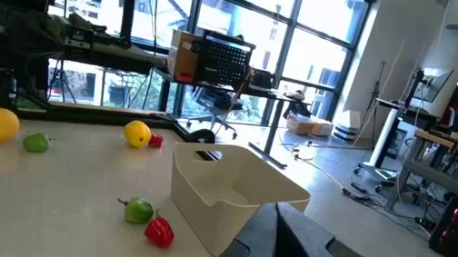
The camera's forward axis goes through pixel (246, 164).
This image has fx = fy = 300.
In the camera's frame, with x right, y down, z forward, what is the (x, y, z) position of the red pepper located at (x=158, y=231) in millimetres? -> -109, 79, 344
